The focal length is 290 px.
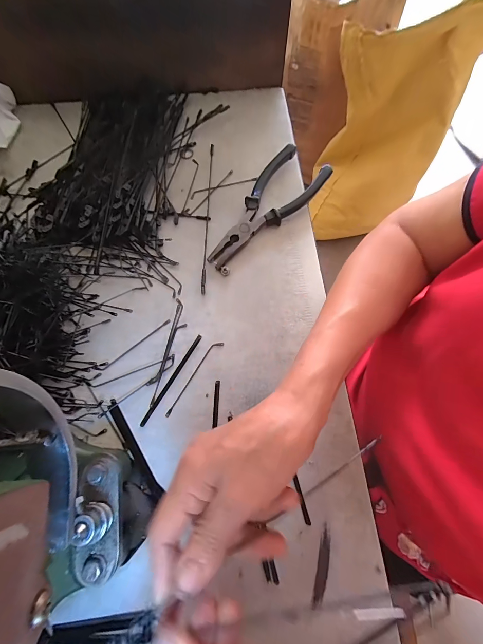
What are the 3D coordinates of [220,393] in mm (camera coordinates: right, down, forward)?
(-20, 69, 275)

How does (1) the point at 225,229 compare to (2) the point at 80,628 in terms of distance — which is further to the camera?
(1) the point at 225,229

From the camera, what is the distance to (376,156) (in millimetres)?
870

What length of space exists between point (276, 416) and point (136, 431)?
15.4 centimetres

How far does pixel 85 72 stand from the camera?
0.356 m

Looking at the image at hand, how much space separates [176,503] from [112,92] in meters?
0.473

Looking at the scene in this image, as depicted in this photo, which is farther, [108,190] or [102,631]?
[108,190]

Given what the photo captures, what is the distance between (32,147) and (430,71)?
870 millimetres

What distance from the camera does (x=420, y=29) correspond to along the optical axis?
605 millimetres

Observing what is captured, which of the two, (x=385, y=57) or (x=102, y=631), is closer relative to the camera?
(x=102, y=631)

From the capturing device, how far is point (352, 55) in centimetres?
70.0

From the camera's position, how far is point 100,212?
1.018ft

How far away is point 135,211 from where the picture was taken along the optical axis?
1.053ft

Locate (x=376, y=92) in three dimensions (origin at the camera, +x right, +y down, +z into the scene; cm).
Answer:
(36.1, -61.6, 76.6)

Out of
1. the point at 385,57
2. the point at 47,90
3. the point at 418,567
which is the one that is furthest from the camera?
the point at 385,57

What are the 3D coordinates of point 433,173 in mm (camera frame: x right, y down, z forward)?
(990, -765, 1476)

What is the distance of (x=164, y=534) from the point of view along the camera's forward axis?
0.526ft

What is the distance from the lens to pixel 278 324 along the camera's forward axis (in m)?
0.298

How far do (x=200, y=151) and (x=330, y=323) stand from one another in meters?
0.294

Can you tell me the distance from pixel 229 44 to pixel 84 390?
1.521 ft

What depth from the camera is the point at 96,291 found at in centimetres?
30.6

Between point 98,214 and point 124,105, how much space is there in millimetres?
190

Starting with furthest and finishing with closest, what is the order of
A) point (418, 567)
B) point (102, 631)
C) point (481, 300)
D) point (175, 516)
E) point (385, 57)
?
point (385, 57)
point (418, 567)
point (102, 631)
point (481, 300)
point (175, 516)
